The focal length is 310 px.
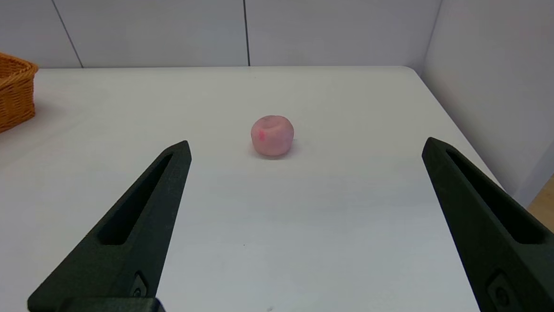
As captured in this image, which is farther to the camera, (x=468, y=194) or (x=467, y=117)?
(x=467, y=117)

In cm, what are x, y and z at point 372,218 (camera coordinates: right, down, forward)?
(10.8, 7.0, 34.4)

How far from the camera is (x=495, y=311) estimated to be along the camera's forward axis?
7.9cm

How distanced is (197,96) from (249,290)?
1.354 feet

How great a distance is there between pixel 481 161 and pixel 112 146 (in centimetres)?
54.2

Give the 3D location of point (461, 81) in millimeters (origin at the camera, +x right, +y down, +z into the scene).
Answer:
(325, -132, 536)

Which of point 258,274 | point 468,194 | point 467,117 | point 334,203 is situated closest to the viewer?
point 468,194

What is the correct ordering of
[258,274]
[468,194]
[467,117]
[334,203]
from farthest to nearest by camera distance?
[467,117], [334,203], [258,274], [468,194]

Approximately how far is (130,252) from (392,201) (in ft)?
1.105

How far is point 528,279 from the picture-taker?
69 millimetres

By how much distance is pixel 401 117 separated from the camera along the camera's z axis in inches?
20.23

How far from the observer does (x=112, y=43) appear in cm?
68.0

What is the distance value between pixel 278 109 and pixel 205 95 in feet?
0.505

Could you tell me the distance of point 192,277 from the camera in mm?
292

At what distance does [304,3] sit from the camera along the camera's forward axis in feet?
2.002

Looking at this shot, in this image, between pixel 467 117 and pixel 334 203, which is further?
pixel 467 117

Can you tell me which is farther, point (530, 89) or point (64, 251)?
point (530, 89)

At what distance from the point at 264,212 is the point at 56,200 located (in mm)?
262

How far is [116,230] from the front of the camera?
0.274 ft

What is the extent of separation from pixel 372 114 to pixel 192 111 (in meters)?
0.315

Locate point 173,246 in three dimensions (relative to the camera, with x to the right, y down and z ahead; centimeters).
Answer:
(-10.9, 9.6, 32.0)

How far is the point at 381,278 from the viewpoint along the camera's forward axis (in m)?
0.286

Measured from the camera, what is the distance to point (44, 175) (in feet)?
1.377
